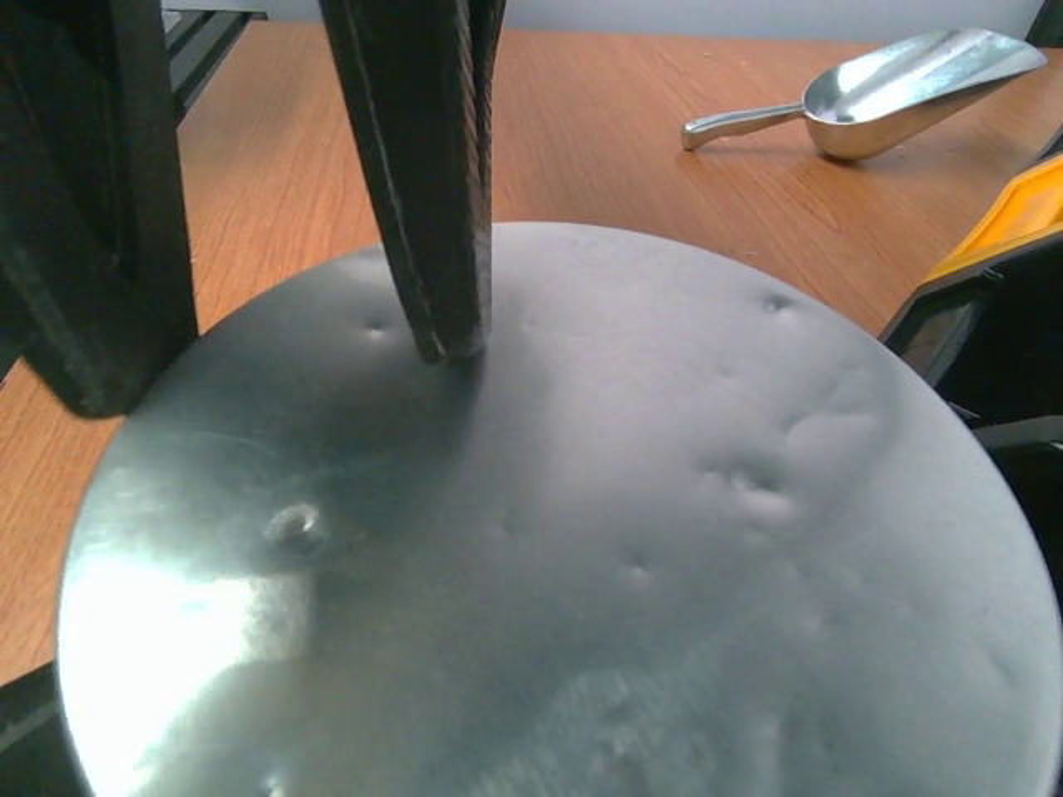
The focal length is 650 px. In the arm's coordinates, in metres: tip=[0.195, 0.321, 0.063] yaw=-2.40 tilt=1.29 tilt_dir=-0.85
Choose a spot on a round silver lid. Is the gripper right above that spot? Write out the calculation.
Round silver lid: pixel (681, 547)
Going straight down, the gripper lands at: (539, 627)
Error right in the picture: about 0.009 m
Error up in the picture: about -0.017 m (as if seen from straight overhead; perspective puts the point's pixel above the landing spot)
Picture right, in the arm's axes = (cos(yaw), sin(yaw)) = (cos(-2.40), sin(-2.40)) = (-0.737, -0.675)
Picture up, in the arm's axes = (-sin(yaw), cos(yaw)) = (0.675, -0.737)
Move = error right * picture right + error up * picture up = 0.009 * (-0.737, -0.675) + (-0.017) * (0.675, -0.737) = (-0.018, 0.006) m
Target = tip + move = (0.195, 0.321) + (-0.018, 0.006) = (0.177, 0.327) m
Distance to move = sqrt((-0.018)^2 + 0.006^2) = 0.019 m
Lined up (within 0.02 m)? 0.019 < 0.02, so yes
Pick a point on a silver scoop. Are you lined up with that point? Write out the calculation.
Silver scoop: pixel (881, 98)
Going straight down, the gripper lands at: (539, 627)
Error right in the picture: about 0.183 m
Error up in the picture: about 0.318 m
Picture right, in the arm's axes = (cos(yaw), sin(yaw)) = (cos(-2.40), sin(-2.40)) = (-0.737, -0.675)
Picture up, in the arm's axes = (-sin(yaw), cos(yaw)) = (0.675, -0.737)
Move = error right * picture right + error up * picture up = 0.183 * (-0.737, -0.675) + 0.318 * (0.675, -0.737) = (0.080, -0.358) m
Target = tip + move = (0.195, 0.321) + (0.080, -0.358) = (0.275, -0.037) m
Distance to move = sqrt(0.080^2 + (-0.358)^2) = 0.367 m
Lined up (within 0.02 m)? 0.367 >= 0.02, so no
